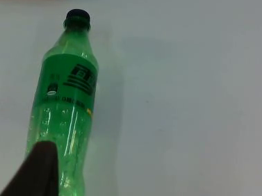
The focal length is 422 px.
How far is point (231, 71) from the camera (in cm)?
48.6
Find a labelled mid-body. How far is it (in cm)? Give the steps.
Pixel: (71, 76)
Edge pixels: (32, 105), (93, 111)
Size in pixels = sqrt((93 - 32)**2 + (111 - 105)**2) = 61 px
Actual size ~ 5.9 cm
Distance = focal length * actual size / size in pixels = 422 * 5.9 / 61 = 40.8 cm
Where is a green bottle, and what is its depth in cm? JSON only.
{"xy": [67, 105], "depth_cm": 39.0}
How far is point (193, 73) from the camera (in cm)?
48.5
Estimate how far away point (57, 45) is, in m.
0.457
